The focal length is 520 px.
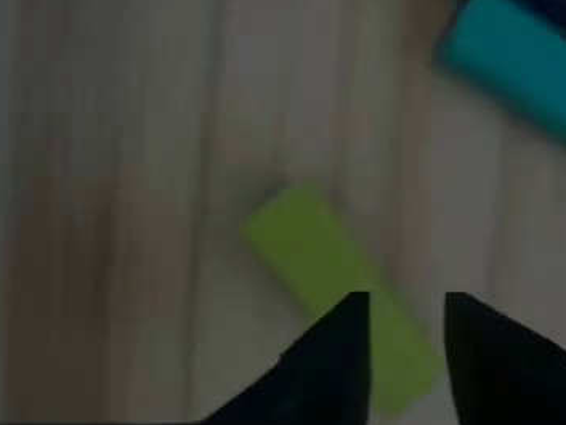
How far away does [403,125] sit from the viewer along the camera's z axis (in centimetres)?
15.7

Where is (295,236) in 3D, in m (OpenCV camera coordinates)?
(0.004, 0.007, 0.147)

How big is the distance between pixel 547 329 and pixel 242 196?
0.113m

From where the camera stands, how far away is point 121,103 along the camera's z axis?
0.490 feet

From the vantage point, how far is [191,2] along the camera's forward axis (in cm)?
14.8

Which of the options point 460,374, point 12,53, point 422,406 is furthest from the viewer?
point 422,406

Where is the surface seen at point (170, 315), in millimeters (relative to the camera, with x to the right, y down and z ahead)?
(-32, 30, 156)

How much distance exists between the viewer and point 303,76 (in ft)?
0.502

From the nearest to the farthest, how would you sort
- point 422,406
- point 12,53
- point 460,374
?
point 460,374 → point 12,53 → point 422,406

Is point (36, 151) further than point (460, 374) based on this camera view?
Yes

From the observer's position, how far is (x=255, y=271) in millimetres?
157

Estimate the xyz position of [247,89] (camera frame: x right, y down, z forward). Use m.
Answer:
(-0.009, -0.035, 0.152)

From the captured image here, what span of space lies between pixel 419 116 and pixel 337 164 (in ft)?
0.097

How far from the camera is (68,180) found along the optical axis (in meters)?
0.150

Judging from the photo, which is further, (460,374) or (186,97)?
(186,97)

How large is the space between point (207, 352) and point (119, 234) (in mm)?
42

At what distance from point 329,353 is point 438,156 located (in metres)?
0.102

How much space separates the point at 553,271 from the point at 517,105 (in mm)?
59

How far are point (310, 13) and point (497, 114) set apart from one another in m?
0.066

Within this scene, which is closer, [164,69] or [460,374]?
[460,374]

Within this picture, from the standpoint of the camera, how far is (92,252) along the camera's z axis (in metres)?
0.153

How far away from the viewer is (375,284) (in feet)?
0.498

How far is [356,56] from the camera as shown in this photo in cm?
15.4
